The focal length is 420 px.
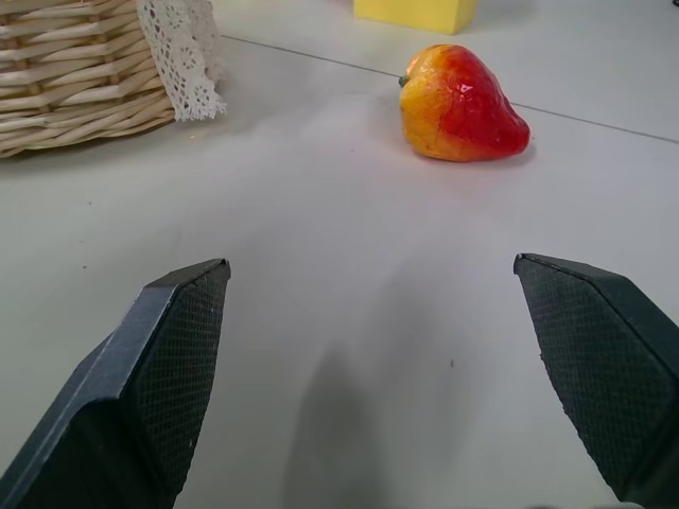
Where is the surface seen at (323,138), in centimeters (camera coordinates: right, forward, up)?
(-0.6, 23.9, 6.6)

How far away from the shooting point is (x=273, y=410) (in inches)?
4.77

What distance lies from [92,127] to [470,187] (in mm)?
189

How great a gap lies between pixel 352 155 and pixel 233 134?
0.07 metres

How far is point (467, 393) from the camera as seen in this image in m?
0.13

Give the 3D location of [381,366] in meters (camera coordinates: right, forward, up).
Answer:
(0.015, 0.135, -0.036)

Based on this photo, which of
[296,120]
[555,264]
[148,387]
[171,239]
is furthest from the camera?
[296,120]

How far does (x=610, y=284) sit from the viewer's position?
0.241ft

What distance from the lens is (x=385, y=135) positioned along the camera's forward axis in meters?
0.24

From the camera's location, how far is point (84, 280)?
0.16 metres

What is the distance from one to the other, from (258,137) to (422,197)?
10.3 centimetres

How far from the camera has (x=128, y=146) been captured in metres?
0.23

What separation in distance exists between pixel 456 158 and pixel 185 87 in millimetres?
148

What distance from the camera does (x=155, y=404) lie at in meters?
0.06

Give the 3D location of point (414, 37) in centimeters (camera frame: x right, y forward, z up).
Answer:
(6.8, 35.5, 18.5)

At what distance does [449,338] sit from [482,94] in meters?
0.12

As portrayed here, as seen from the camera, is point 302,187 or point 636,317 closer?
point 636,317

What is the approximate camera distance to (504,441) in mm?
117

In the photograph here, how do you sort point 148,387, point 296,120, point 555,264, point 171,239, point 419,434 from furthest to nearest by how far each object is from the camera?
point 296,120 > point 171,239 > point 419,434 > point 555,264 > point 148,387

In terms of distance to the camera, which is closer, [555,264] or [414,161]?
[555,264]

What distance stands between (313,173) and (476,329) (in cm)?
11.4

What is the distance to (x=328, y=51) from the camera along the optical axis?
331 millimetres
